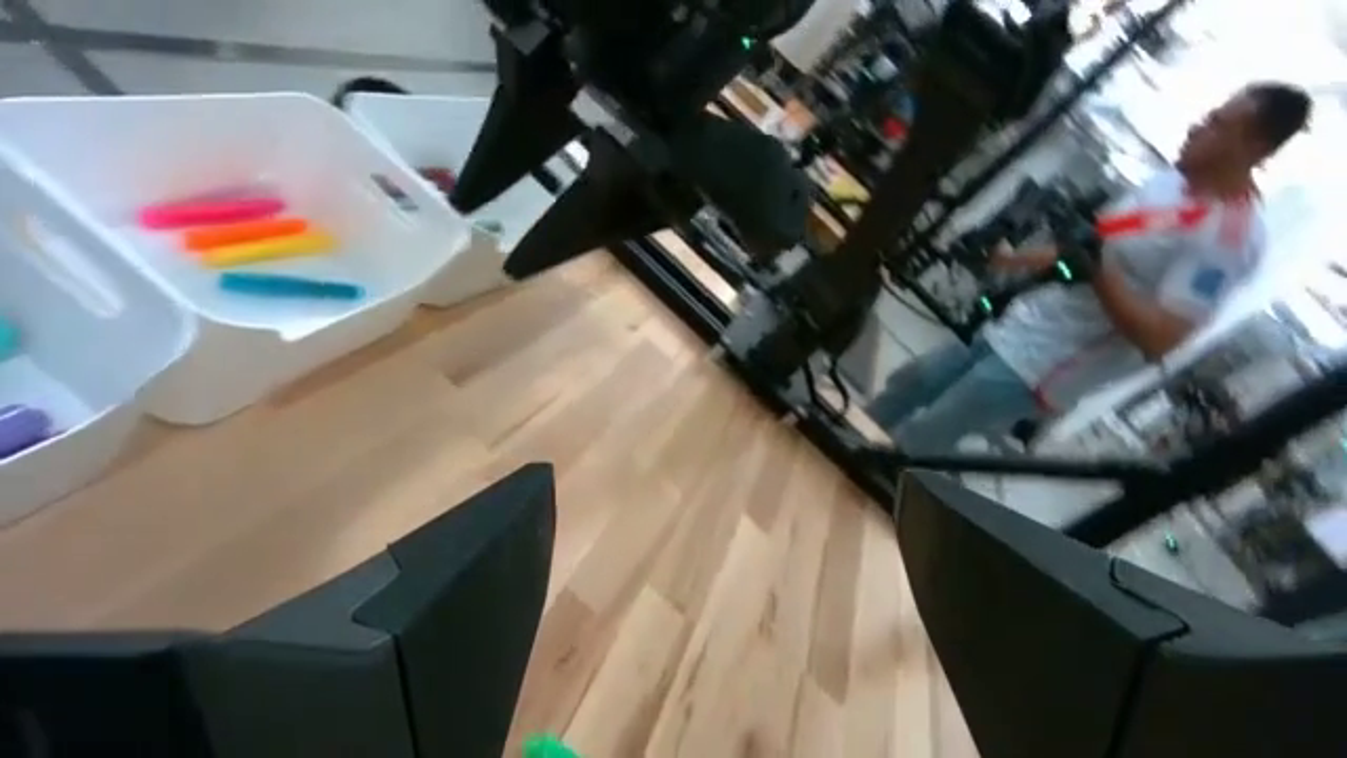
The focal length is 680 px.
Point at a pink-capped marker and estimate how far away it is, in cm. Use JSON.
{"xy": [203, 211], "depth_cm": 39.8}
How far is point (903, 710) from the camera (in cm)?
53.6
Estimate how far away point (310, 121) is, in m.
0.42
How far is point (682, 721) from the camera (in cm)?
39.5
